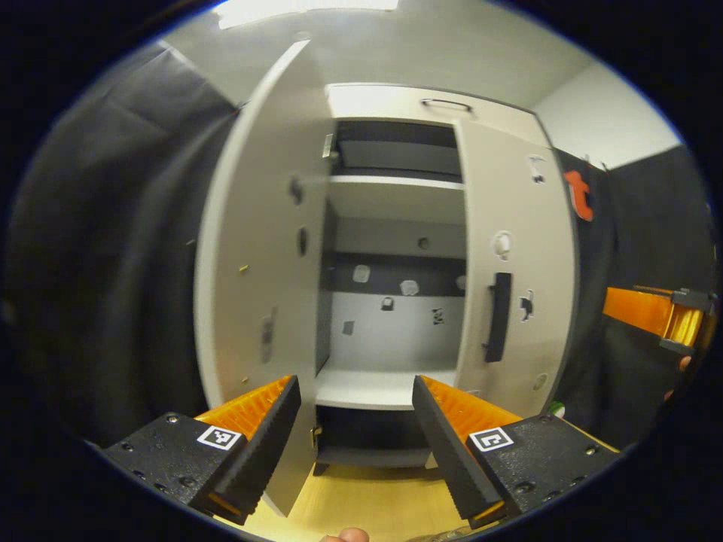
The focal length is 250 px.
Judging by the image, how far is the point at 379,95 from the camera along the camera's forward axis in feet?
1.260

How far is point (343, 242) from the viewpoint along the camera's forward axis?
646 millimetres

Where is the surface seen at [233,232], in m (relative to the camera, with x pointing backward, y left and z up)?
(-0.138, 0.083, 0.028)

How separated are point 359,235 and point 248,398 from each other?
1.892ft

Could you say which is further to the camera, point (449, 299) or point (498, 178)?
point (449, 299)

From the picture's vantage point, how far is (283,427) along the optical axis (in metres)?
0.098

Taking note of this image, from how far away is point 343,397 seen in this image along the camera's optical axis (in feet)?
1.218

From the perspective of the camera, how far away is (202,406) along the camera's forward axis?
53.5 cm

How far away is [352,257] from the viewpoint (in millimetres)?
642

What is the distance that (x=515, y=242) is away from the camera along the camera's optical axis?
24.6cm

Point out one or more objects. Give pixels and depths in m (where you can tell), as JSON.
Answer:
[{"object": "shelf", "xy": [397, 181], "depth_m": 0.402}, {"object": "pale floor panel", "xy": [376, 388], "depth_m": 0.426}, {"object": "cabinet", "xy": [398, 101], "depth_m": 0.381}, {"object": "dark handle", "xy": [498, 316]}]

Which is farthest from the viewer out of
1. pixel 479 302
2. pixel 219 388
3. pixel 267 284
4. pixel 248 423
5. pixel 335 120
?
pixel 335 120

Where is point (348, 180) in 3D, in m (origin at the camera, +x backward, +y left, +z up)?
(-0.409, 0.024, 0.187)

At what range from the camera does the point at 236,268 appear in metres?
0.146

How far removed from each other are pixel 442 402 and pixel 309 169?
12.67 inches

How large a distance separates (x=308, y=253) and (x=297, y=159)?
14.6cm

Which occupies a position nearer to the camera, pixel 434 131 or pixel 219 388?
pixel 219 388

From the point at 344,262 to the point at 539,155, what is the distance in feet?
1.753
